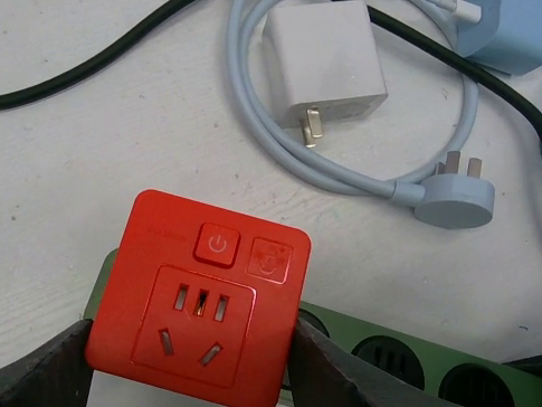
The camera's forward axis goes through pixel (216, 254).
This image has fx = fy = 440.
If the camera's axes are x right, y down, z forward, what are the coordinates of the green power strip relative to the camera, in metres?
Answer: (0.113, 0.056, 0.194)
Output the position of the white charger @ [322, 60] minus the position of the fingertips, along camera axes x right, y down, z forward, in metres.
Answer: (0.063, -0.124, 0.075)
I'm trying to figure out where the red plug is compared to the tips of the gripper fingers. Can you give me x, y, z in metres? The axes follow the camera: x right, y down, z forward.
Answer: (0.003, -0.007, -0.016)
